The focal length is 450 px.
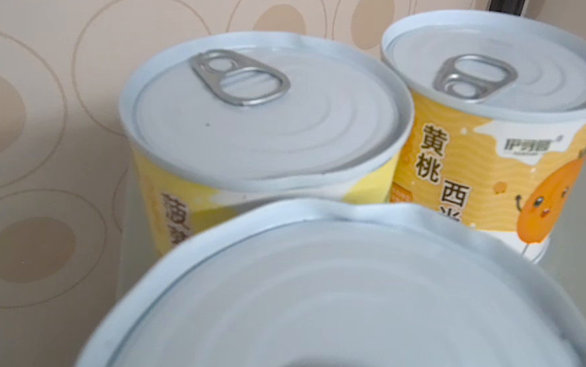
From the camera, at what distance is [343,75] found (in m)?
0.13

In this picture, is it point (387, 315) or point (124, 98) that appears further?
point (124, 98)

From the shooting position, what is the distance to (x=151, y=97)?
0.382 feet

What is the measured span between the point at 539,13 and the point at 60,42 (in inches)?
20.17

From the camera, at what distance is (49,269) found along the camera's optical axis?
1.243 feet

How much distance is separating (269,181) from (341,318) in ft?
0.12

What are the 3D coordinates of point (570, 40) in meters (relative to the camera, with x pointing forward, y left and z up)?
(0.149, -0.098, 0.047)

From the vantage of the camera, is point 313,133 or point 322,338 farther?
point 313,133

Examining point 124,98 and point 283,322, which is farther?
point 124,98

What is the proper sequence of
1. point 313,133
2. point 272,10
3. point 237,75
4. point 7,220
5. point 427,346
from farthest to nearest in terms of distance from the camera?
point 272,10 → point 7,220 → point 237,75 → point 313,133 → point 427,346

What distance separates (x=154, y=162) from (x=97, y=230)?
318 mm

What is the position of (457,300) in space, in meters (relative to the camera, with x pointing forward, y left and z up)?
(0.067, -0.026, -0.017)

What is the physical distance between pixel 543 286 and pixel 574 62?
102 mm

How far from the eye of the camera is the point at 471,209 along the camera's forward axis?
13.3cm

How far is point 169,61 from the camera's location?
13.2cm

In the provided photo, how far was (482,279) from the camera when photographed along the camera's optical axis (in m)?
0.07

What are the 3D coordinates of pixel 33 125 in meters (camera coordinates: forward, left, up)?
(0.317, 0.170, 0.035)

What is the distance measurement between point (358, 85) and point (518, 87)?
4.9 cm

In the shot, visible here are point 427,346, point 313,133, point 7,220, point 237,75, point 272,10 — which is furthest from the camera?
point 272,10

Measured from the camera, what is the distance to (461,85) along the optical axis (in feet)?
0.42

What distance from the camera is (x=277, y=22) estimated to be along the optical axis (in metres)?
0.38

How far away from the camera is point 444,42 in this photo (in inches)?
5.88

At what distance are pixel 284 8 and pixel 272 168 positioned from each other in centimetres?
31.6
